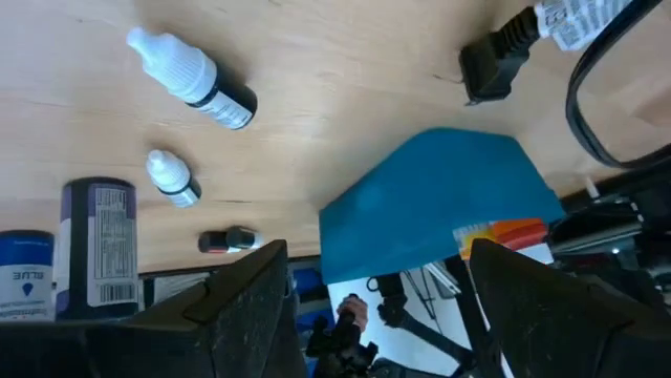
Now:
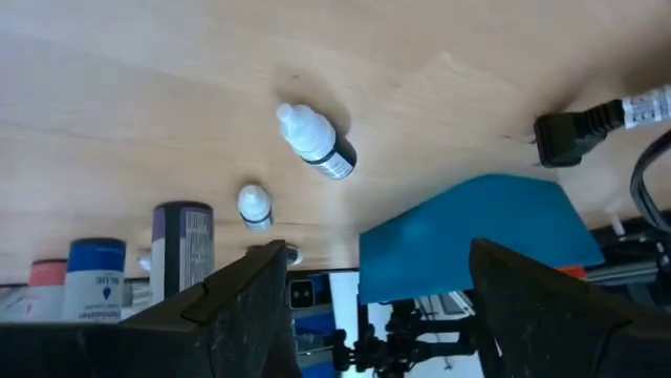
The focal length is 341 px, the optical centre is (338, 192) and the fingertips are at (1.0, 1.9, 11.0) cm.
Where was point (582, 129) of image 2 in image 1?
[501, 49]
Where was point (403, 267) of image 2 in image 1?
[364, 244]
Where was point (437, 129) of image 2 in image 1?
[351, 68]
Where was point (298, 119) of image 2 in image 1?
[153, 45]
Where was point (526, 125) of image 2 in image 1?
[452, 60]
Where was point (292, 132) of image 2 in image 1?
[152, 63]
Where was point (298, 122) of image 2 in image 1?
[154, 49]
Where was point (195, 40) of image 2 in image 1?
out of view
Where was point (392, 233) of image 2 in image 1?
[347, 206]
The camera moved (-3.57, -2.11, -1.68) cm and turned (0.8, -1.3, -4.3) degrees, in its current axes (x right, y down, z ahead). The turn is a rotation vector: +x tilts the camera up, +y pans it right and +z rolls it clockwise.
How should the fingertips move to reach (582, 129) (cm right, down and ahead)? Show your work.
Match in image 1: (501, 49)
Lens distortion: small
Corrected for the turn = (501, 49) rotated by (-0.8, 1.3, 4.3) degrees = (520, 66)
Disparity in y = 66 − 129 = -63 px
Pixels from centre = 66 − 192 = -126 px
Depth = (focal length × move down − pixels from centre × move ahead) ÷ disparity = (341 × (-2.11) − (-126) × (-1.68)) ÷ (-63) = (-719.51 − 211.68) ÷ (-63) = -931.19 ÷ (-63) = 14.8 cm
Right of the camera = (x − centre x) × depth ÷ focal length = (582 − 338) × 14.8 ÷ 341 = 10.6 cm
Down from the camera = (y − centre y) × depth ÷ focal length = (129 − 192) × 14.8 ÷ 341 = -2.7 cm
From the fingertips = (right, down, depth) − fingertips = (10.6, -2.7, 14.8) − (1.0, 1.9, 11.0) = (9.6, -4.6, 3.8) cm
Between the fingers? no
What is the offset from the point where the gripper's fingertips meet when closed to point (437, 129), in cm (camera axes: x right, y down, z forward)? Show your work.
Match in image 1: (351, 68)
Lens distortion: small
Corrected for the turn = (351, 68) rotated by (-0.8, 1.3, 4.3) degrees = (368, 75)
Disparity in x = 368 − 437 = -69 px
Pixels from centre = 368 − 338 = 30 px
Depth = (focal length × move right − pixels from centre × move ahead) ÷ disparity = (341 × (-3.57) − 30 × (-1.68)) ÷ (-69) = (-1217.37 − (-50.4)) ÷ (-69) = -1166.97 ÷ (-69) = 16.9 cm
Right of the camera = (x − centre x) × depth ÷ focal length = (437 − 338) × 16.9 ÷ 341 = 4.9 cm
Down from the camera = (y − centre y) × depth ÷ focal length = (129 − 192) × 16.9 ÷ 341 = -3.1 cm
From the fingertips = (right, down, depth) − fingertips = (4.9, -3.1, 16.9) − (1.0, 1.9, 11.0) = (3.9, -5.0, 5.9) cm
Between the fingers? no
